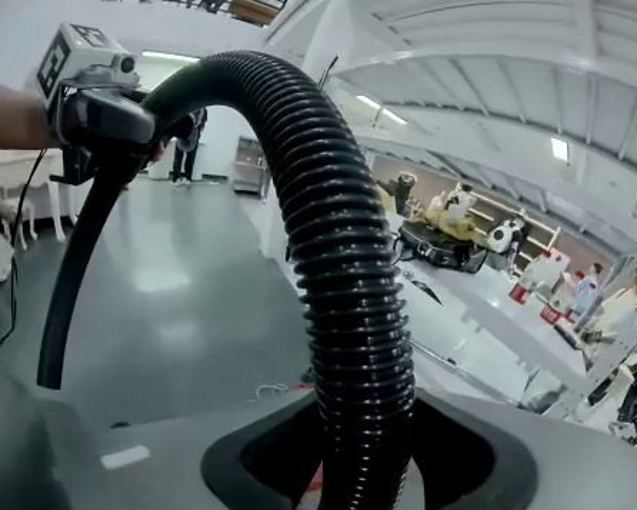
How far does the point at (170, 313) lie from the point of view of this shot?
~46.3 in
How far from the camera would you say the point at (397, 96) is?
~53.4 in
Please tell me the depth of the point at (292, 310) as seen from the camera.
~56.1 in
